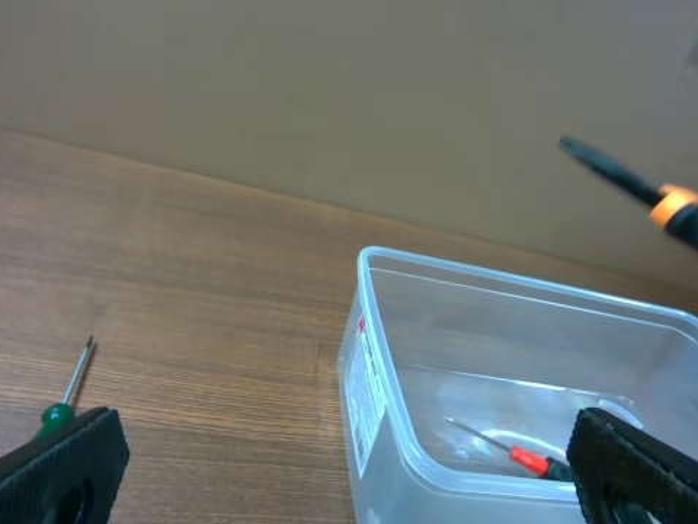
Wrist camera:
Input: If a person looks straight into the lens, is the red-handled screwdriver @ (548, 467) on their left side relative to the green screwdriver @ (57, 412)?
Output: Yes
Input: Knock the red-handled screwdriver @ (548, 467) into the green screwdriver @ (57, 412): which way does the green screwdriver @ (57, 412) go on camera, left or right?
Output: Left
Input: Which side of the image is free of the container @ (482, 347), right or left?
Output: Left
